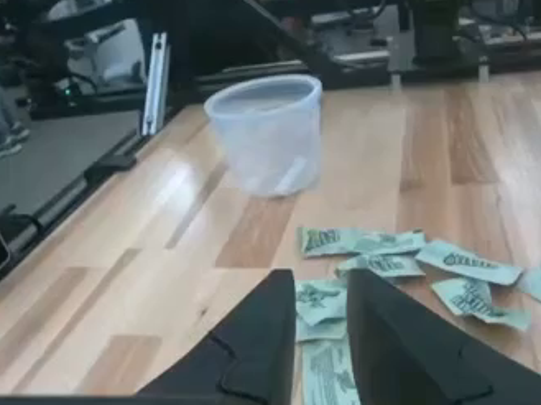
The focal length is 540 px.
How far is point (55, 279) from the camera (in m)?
0.433
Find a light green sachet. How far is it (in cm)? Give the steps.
Location: (441, 254)
Opposite edges: (424, 249), (516, 279)
Apparent size = sqrt((516 - 424)^2 + (279 - 249)^2) = 97 px
True size ≈ 6.0 cm
Depth = focal length * true size / apparent size = 540 * 6.0 / 97 = 33.4 cm
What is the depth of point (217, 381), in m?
0.062
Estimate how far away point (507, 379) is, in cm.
6.3
